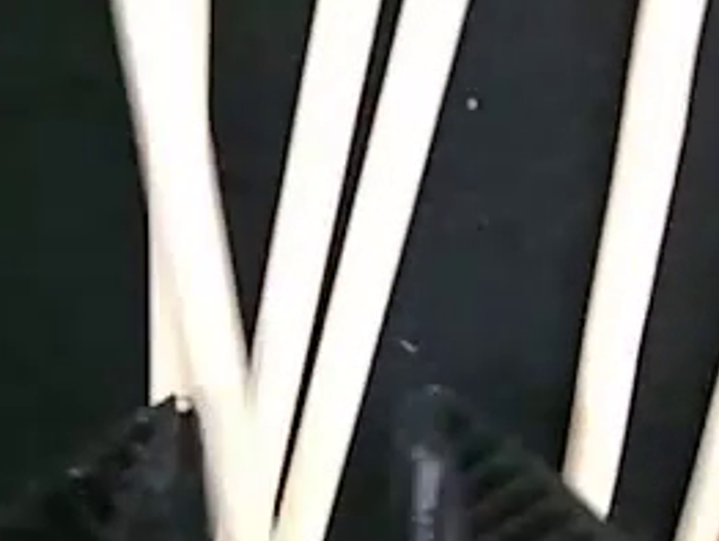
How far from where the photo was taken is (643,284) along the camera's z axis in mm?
133

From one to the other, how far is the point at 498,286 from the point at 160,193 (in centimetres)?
3.7

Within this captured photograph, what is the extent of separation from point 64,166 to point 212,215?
16 millimetres

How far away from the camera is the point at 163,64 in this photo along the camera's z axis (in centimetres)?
12.0

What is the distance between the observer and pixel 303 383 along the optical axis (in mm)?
139

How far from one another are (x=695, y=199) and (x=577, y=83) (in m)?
0.018

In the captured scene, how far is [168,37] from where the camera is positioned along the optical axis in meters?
0.119

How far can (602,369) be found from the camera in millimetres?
136

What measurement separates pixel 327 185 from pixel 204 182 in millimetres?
13

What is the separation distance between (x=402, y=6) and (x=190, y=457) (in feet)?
0.168

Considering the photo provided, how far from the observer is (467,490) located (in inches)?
4.52

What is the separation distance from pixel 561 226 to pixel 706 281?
1.7cm

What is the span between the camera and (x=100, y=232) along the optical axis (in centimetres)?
12.9

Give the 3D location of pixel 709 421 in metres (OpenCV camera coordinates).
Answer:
(0.039, 0.017, 0.141)

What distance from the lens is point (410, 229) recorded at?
0.130 metres

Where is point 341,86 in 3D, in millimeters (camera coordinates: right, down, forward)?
(-2, -18, 123)

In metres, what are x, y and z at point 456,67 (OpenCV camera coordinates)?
(0.010, -0.020, 0.124)

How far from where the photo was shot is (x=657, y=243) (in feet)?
0.431
